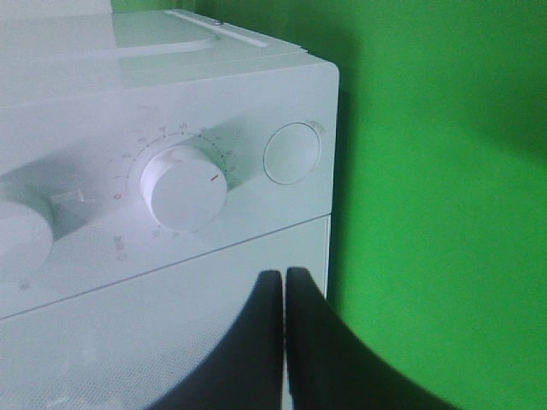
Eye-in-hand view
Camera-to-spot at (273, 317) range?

The spot at (273, 317) sits about 9 centimeters away.

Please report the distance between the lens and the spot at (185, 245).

The camera is 22 centimeters from the spot at (185, 245).

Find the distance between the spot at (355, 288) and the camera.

The camera is 27 centimeters from the spot at (355, 288).

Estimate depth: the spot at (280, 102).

The depth is 21 centimeters.

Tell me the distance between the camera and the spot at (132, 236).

That's 21 centimeters.

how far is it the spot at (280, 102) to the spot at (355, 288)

Best guess: 13 centimeters.

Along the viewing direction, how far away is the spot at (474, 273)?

Roughly 18 centimeters from the viewpoint.

